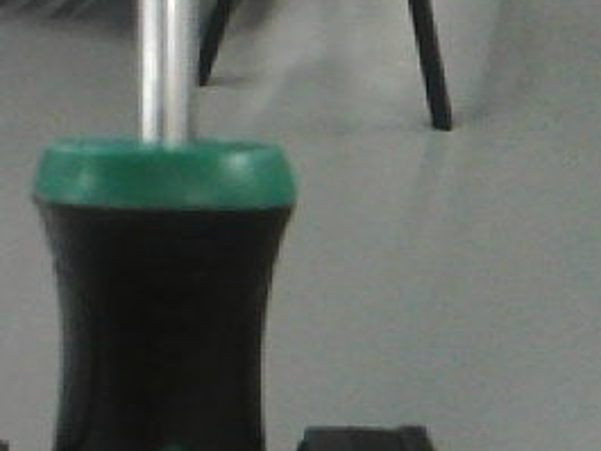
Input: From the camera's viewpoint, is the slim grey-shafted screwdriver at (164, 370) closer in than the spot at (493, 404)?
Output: yep
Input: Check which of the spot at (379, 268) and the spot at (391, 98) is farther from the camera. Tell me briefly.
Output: The more distant is the spot at (391, 98).
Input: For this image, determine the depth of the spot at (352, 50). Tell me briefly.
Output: That's 2.64 m.
